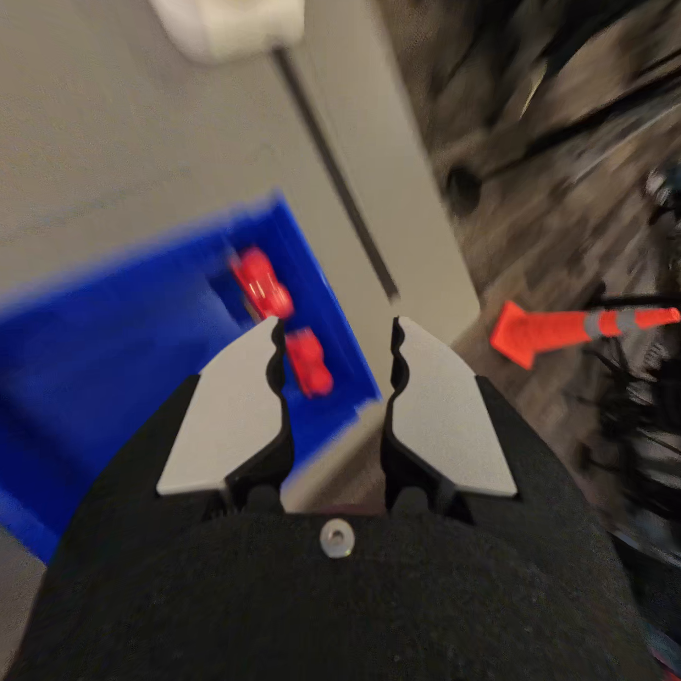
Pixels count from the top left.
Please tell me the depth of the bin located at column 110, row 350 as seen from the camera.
About 10.6in.
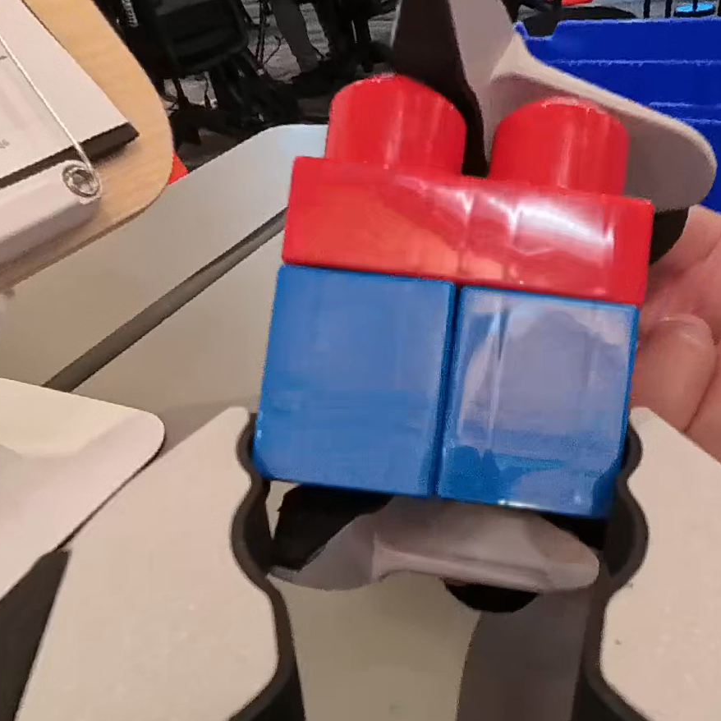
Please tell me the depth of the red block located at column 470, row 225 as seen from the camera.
About 4.6in.
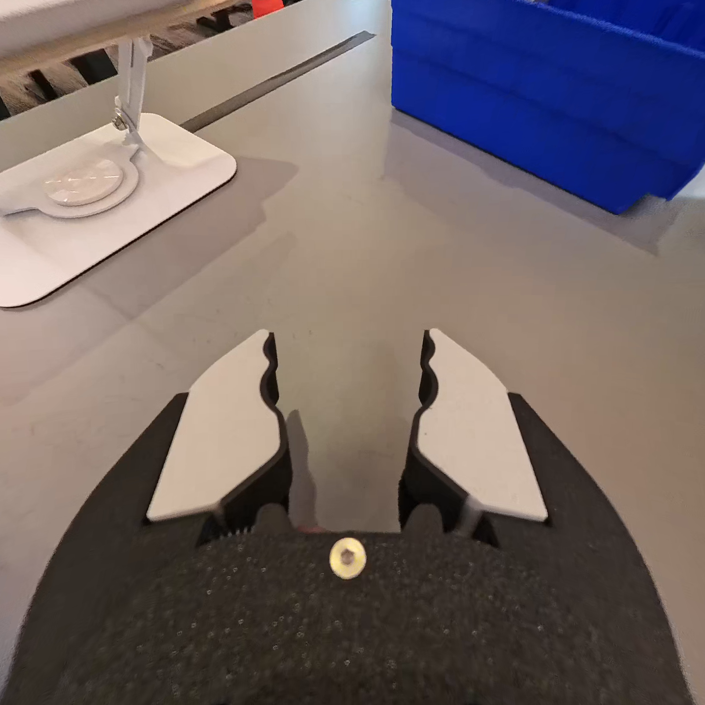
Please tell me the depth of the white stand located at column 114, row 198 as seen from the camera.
About 10.0in.
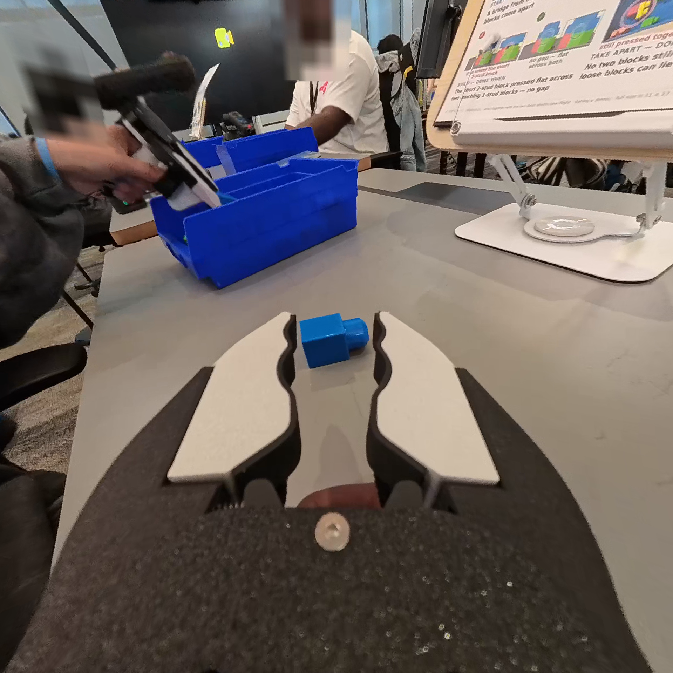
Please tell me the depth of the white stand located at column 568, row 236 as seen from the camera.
About 13.5in.
